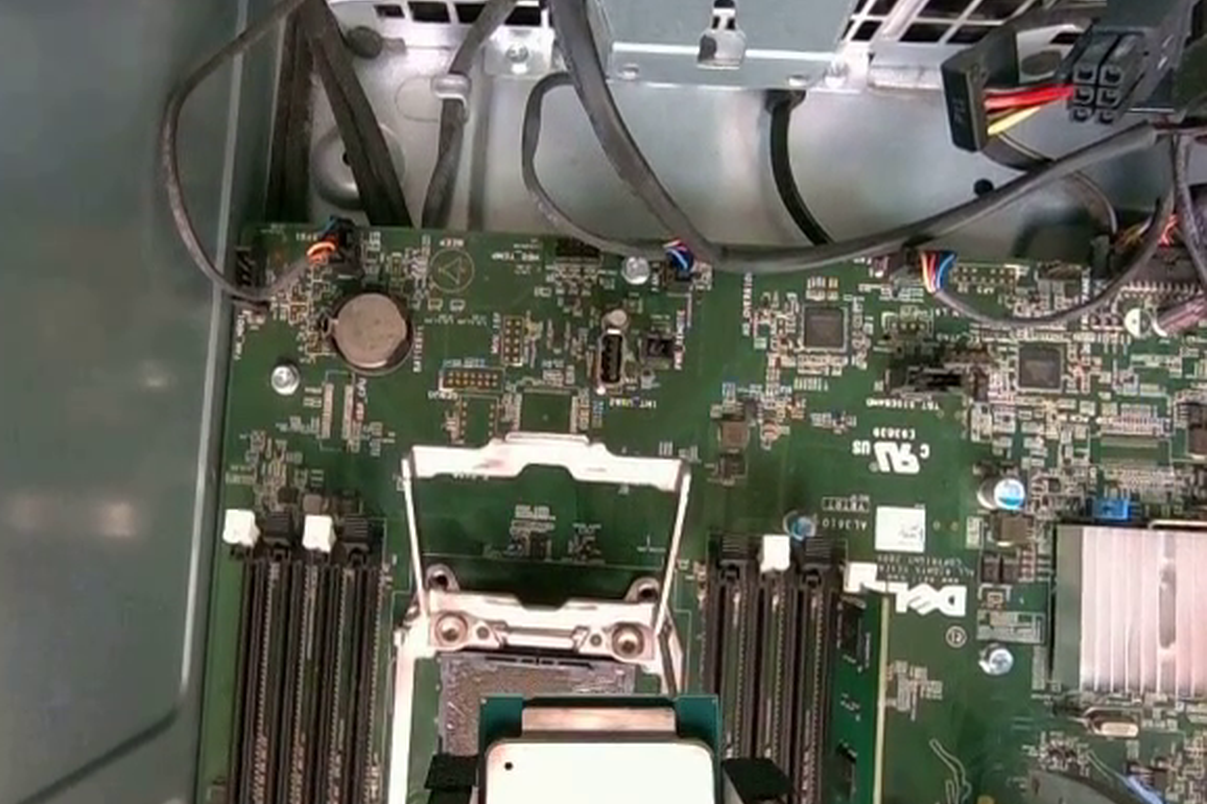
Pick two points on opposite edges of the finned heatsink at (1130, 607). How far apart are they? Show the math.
Actual size: about 4.2 cm
Edge pixels: (1128, 697), (1132, 528)
Apparent size = sqrt((1132 - 1128)^2 + (697 - 528)^2) = 169 px
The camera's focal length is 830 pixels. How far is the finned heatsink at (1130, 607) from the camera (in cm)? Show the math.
Depth = focal length * actual size / apparent size = 830 * 4.2 / 169 = 20.6 cm
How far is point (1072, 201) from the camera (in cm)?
23.7
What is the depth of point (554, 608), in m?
0.213
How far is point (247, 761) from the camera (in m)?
0.220
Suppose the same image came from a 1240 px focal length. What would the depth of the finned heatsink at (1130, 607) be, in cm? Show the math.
Depth = focal length * actual size / apparent size = 1240 * 4.2 / 169 = 30.8 cm
